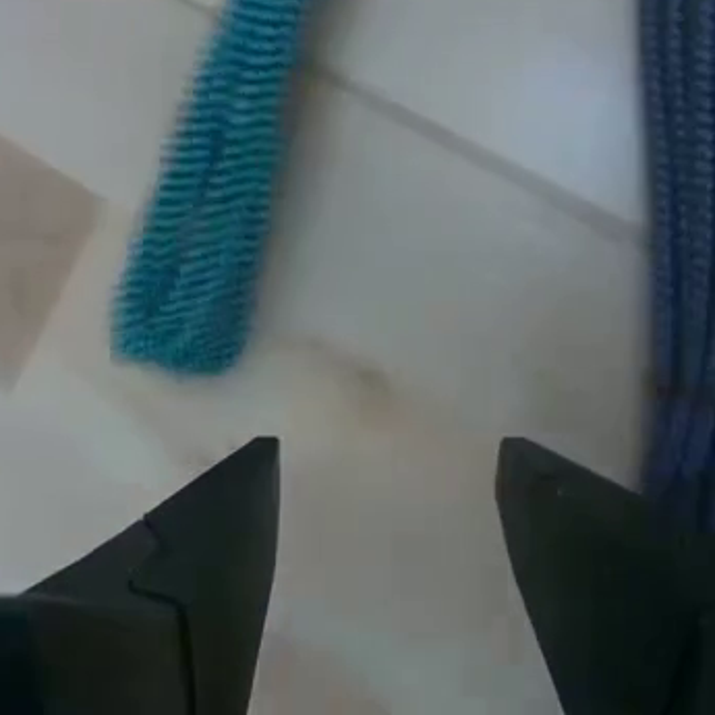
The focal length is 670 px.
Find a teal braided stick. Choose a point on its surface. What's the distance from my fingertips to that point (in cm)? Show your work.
Where the fingertips would meet: at (393, 461), depth ≈ 10.9 cm
Teal braided stick: at (185, 301), depth ≈ 12.3 cm
Ahead = object depth - fingertip depth = 12.3 - 10.9 = 1.4 cm
Right of the fingertips ≈ -3.7 cm
Down from the fingertips ≈ -2.7 cm
Total distance = √(ahead² + right² + down²) = √(1.4² + (-3.7)² + (-2.7)²) = 4.8 cm
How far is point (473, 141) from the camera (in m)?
0.121
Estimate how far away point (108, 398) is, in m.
0.142
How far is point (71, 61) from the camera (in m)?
0.145
